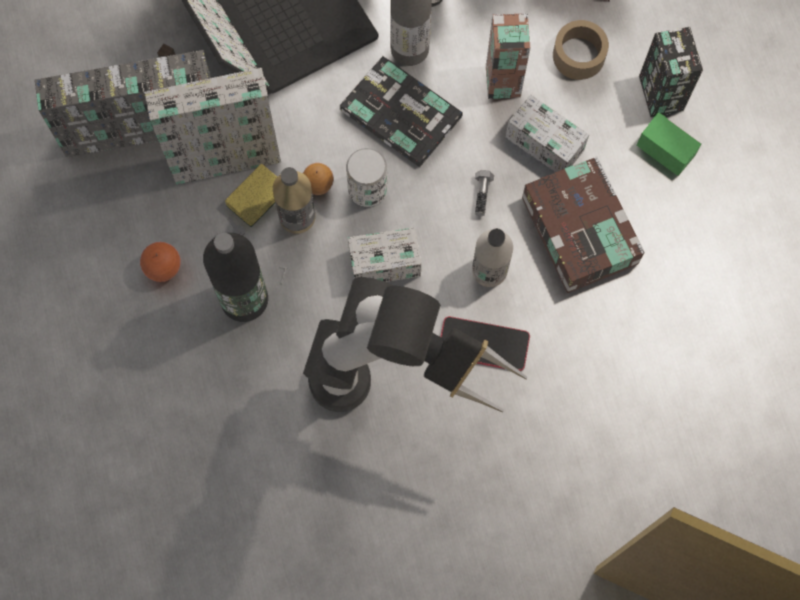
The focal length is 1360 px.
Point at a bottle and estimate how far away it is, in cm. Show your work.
Location: (236, 276)
Endpoints: (212, 284), (260, 268)
Size in pixels = √((260 - 212)² + (284 - 268)²) = 51 px
Real size ≈ 8.3 cm
Depth = focal length × real size / size in pixels = 1360 × 8.3 / 51 = 221.3 cm
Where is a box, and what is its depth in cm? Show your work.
Location: (214, 126)
Endpoints: (158, 138), (271, 115)
Size in pixels = √((271 - 158)² + (138 - 115)²) = 115 px
Real size ≈ 19.9 cm
Depth = focal length × real size / size in pixels = 1360 × 19.9 / 115 = 235.3 cm
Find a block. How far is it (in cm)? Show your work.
Location: (668, 144)
Endpoints: (646, 128), (690, 160)
Size in pixels = √((690 - 646)² + (160 - 128)²) = 54 px
Real size ≈ 10.1 cm
Depth = focal length × real size / size in pixels = 1360 × 10.1 / 54 = 254.4 cm
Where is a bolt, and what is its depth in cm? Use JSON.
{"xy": [482, 190], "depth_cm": 251.0}
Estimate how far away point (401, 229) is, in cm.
243.7
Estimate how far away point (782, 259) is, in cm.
249.8
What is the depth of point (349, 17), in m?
2.630
